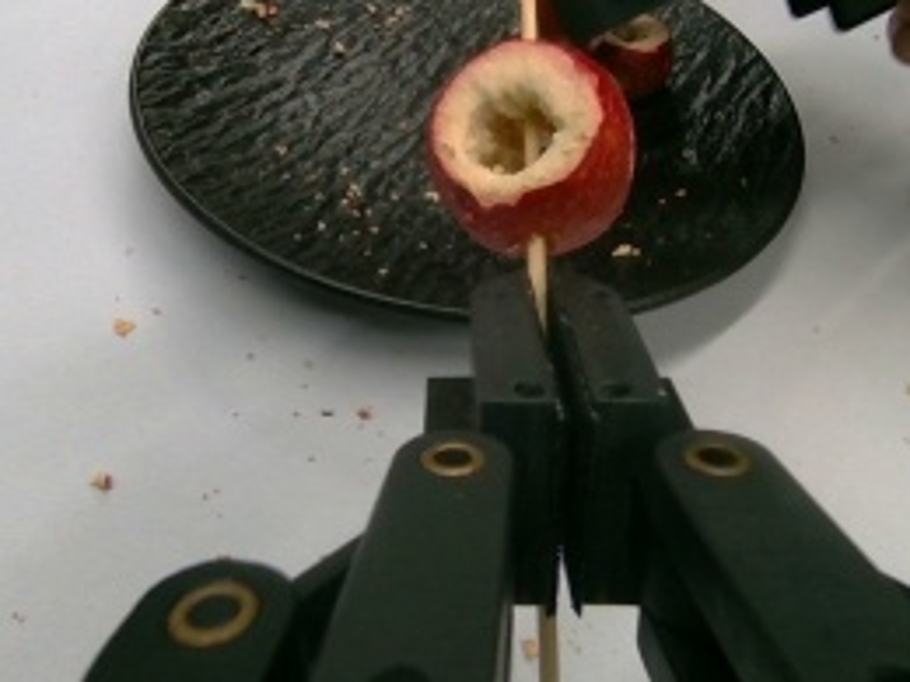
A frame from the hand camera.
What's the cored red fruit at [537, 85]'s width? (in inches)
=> 1.0 inches
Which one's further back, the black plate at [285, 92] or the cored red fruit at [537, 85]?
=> The black plate
